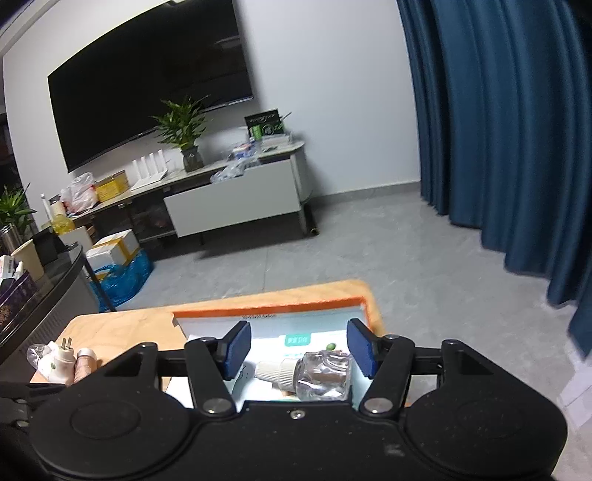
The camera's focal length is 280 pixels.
<question>Tell me the distance from the viewpoint to the surface at (371, 178). Give it in m.</question>
<answer>Its depth is about 1.62m.</answer>
<question>The surface at (317, 191) from the surface at (349, 128), distance (m)?</question>
<answer>Looks like 0.44m.</answer>
<question>which one is more distant the surface at (317, 191) or the bottle at pixel (315, 373)</question>
<answer>That's the surface at (317, 191).</answer>
